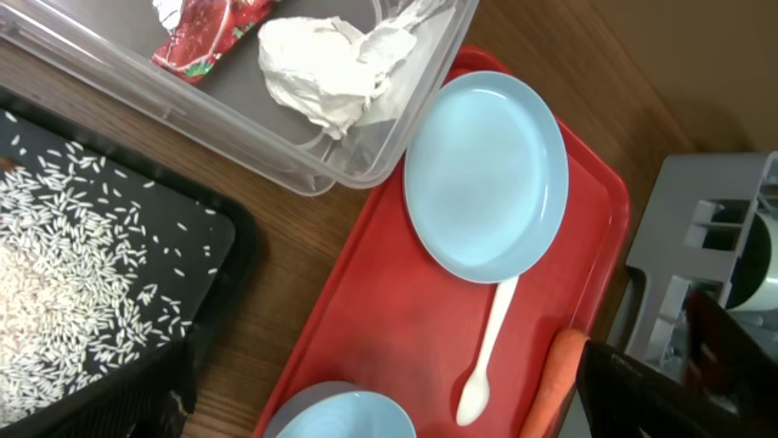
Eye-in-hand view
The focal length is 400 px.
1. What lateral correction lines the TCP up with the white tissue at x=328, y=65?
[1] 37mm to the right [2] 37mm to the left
[2]
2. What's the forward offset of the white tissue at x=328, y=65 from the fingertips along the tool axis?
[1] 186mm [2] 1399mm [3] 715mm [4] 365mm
[1]
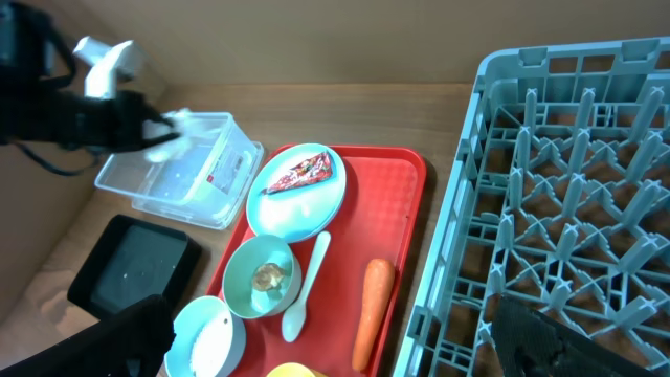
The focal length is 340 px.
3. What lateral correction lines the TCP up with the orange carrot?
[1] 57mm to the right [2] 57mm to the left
[1]
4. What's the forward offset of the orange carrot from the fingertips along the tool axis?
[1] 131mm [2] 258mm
[2]
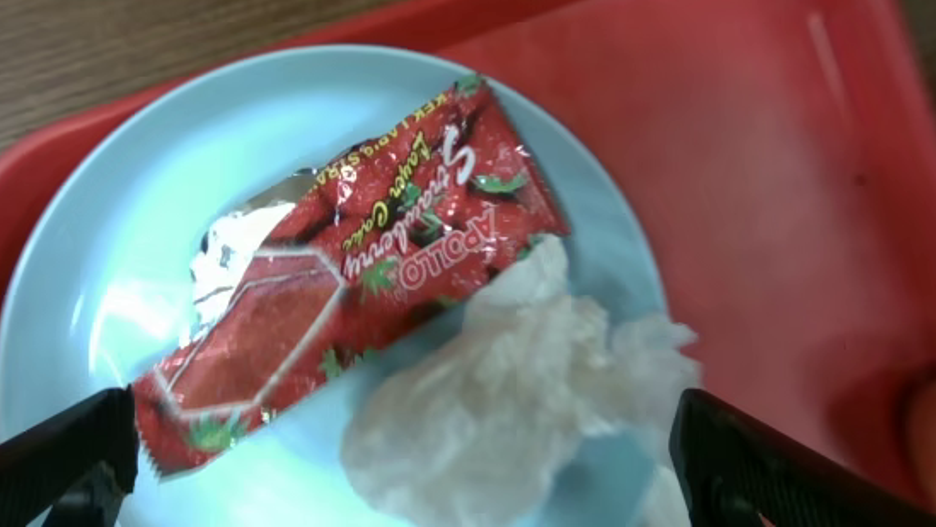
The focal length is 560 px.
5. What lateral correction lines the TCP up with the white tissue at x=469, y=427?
18mm to the right
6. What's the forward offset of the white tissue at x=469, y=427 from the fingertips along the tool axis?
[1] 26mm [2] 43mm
[2]
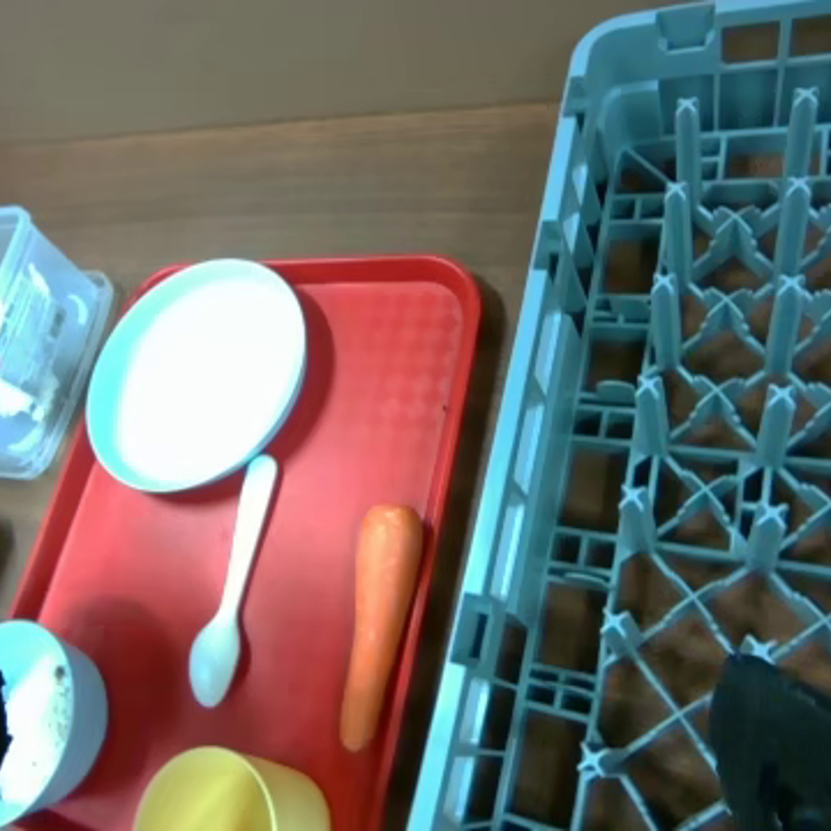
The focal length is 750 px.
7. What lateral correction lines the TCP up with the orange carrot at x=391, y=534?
18mm to the right
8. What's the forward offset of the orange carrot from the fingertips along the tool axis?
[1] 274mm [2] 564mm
[1]
